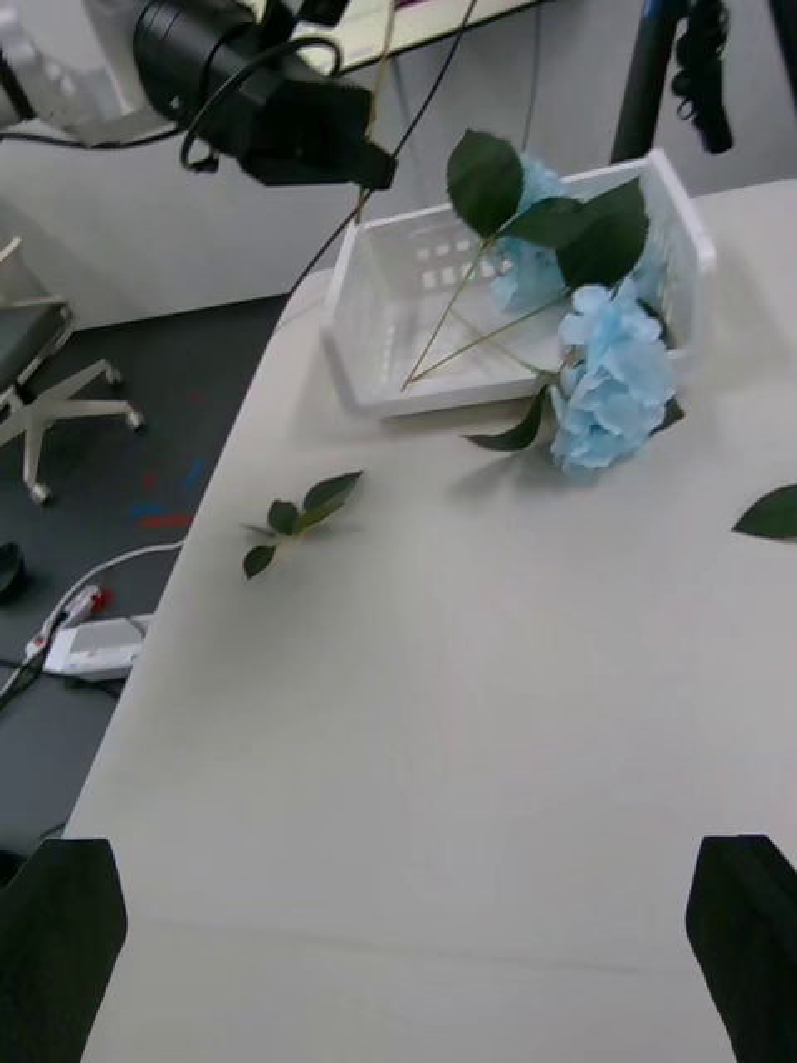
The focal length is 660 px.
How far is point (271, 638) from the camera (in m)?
0.556
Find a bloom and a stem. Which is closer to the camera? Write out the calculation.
Bloom: pixel (623, 382), depth ≈ 53.6 cm
Stem: pixel (482, 244), depth ≈ 70.7 cm
Comparison: 53.6 < 70.7
Answer: bloom
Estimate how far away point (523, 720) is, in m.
0.453
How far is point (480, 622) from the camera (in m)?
0.515
